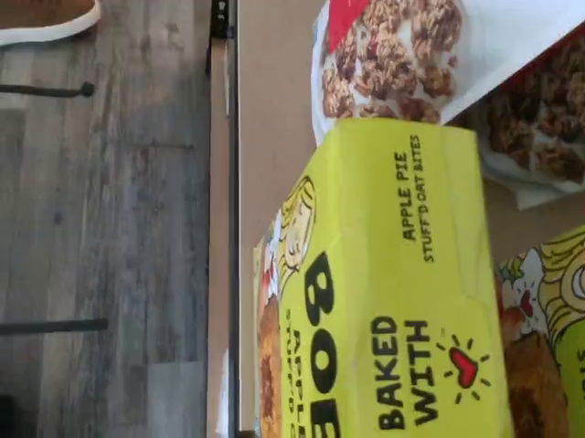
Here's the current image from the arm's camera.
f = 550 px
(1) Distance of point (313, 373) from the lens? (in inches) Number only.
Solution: 6.7
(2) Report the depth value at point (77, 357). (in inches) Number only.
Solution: 37.3
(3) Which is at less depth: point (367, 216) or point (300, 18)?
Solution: point (367, 216)
